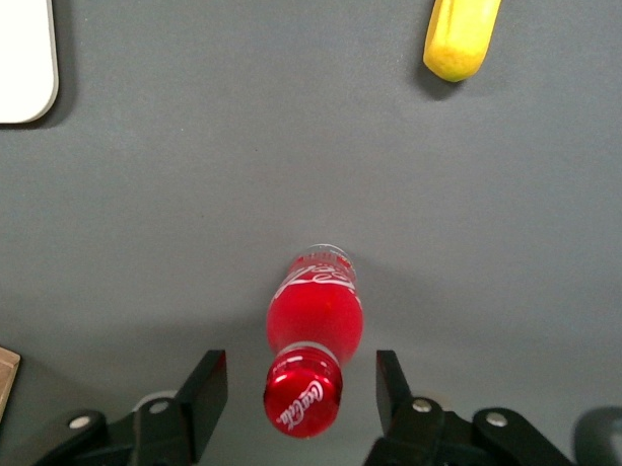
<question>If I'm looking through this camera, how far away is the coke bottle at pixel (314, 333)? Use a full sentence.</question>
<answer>The coke bottle at pixel (314, 333) sits 6 in from the camera.</answer>
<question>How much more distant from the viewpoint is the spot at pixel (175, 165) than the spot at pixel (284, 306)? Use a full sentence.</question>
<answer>Relative to the camera, the spot at pixel (175, 165) is deeper than the spot at pixel (284, 306) by 5 in.</answer>
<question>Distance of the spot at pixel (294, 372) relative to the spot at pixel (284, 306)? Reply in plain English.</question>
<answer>Straight-line distance, the spot at pixel (284, 306) to the spot at pixel (294, 372): 2 in.</answer>
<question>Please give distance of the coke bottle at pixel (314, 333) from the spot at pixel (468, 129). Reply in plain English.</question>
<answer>Straight-line distance, the coke bottle at pixel (314, 333) to the spot at pixel (468, 129): 8 in.</answer>
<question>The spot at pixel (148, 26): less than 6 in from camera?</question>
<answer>no</answer>
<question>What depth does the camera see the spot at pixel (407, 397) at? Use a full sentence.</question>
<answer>The camera is separated from the spot at pixel (407, 397) by 4 in.</answer>
